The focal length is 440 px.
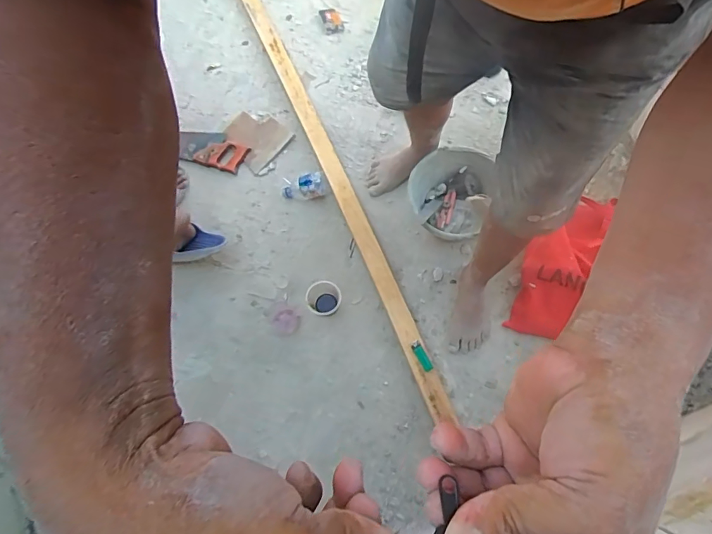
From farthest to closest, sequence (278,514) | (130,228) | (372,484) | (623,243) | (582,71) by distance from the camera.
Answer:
(372,484), (582,71), (623,243), (130,228), (278,514)

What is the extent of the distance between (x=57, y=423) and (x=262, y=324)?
107.4 centimetres

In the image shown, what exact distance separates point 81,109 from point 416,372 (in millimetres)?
1003

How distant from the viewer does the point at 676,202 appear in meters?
0.22

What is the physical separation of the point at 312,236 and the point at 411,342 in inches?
16.44

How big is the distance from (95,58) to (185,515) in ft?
0.63

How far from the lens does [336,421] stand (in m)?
1.14

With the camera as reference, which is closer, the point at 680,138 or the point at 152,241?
the point at 152,241

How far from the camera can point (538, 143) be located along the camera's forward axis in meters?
0.62

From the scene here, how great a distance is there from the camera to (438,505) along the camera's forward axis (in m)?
0.18

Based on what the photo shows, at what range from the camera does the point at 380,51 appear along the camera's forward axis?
816 millimetres

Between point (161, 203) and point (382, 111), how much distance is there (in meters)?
1.26

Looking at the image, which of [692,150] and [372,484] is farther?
[372,484]

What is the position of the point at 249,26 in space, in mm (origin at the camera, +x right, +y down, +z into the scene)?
(-346, -793, 1498)

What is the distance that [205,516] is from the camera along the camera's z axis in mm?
139

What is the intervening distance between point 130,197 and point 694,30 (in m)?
0.58

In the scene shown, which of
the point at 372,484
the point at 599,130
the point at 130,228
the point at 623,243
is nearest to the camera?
the point at 130,228

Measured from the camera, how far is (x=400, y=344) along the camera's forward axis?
1.13 metres

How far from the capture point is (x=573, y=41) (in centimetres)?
46.7

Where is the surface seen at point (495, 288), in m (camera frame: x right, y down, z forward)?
(0.381, 0.060, 1.175)

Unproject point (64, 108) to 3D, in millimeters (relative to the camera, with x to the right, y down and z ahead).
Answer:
(-120, -66, 196)

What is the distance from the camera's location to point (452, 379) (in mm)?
1135
